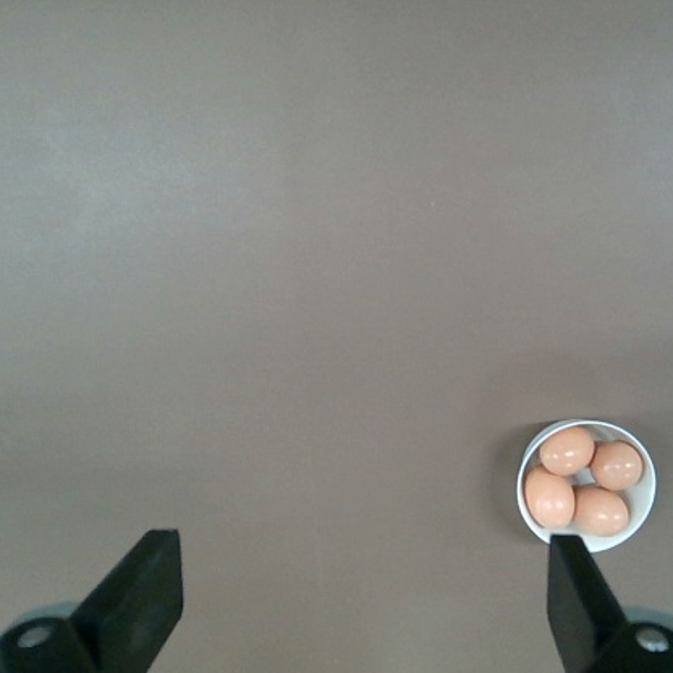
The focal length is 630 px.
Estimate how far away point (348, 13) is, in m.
0.521
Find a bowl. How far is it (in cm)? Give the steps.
Location: (639, 499)
Opposite edges: (520, 470), (652, 498)
Span in pixels = √((652 − 520)² + (498 − 470)²) = 135 px
True span ≈ 11.2 cm
Distance = focal length × true span / span in pixels = 630 × 11.2 / 135 = 52.3 cm
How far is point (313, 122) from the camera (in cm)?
53.2
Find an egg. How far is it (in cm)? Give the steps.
Location: (549, 494)
Opposite edges: (549, 473), (549, 528)
Span in pixels = 528 − 473 = 55 px
True span ≈ 4.5 cm
Distance = focal length × true span / span in pixels = 630 × 4.5 / 55 = 51.5 cm
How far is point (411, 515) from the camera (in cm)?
57.7
